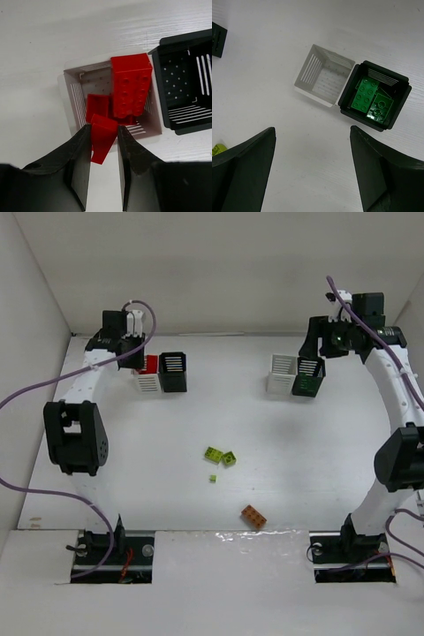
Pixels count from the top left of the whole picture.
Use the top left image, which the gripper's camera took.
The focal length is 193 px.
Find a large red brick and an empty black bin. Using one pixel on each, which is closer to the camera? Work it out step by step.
Large red brick: at (131, 85), depth ≈ 16.4 cm
Empty black bin: at (206, 80), depth ≈ 23.5 cm
Comparison: 16.4 < 23.5
Closer: large red brick
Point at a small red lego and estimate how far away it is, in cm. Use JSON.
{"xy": [102, 139], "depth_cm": 14.4}
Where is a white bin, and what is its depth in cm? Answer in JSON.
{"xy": [73, 97], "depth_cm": 18.5}
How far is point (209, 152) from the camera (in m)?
0.289
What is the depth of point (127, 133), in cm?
11.8
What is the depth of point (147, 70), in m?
0.154
